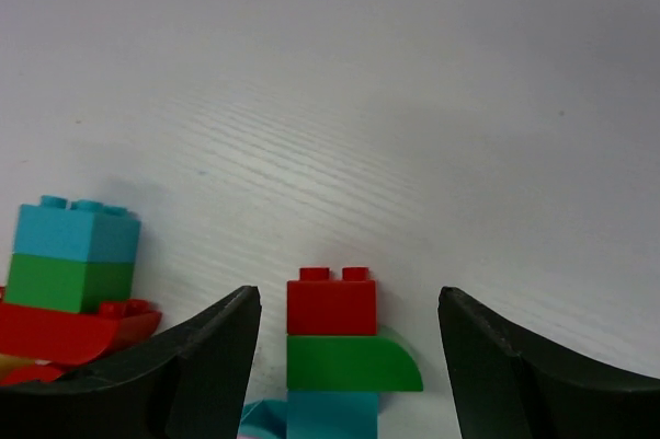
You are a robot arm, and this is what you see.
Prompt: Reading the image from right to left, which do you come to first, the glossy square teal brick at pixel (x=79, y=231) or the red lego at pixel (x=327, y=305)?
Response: the red lego

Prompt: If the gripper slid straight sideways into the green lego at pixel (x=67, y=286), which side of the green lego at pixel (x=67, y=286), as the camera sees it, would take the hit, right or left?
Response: right

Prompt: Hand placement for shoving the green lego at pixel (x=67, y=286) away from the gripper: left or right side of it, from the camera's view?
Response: right

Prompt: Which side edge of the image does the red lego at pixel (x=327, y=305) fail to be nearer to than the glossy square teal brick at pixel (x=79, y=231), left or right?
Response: left

